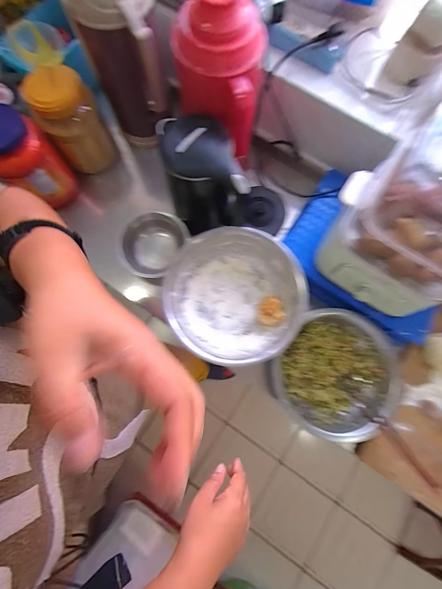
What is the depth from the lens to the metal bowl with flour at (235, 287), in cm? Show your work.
Edge pixels: (160, 297), (309, 297)
Real span across the line of sight ~ 34.0 cm
Span in the image = 309 - 160 = 149 px
Focal length ~ 270 px
Depth = focal length * real span / span in the image = 270 * 34.0 / 149 = 61.6 cm
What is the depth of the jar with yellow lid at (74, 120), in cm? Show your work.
Edge pixels: (35, 68), (108, 169)
Real span across the line of sight ~ 31.0 cm
Span in the image = sqrt((108 - 35)**2 + (169 - 68)**2) = 125 px
Depth = focal length * real span / span in the image = 270 * 31.0 / 125 = 67.0 cm
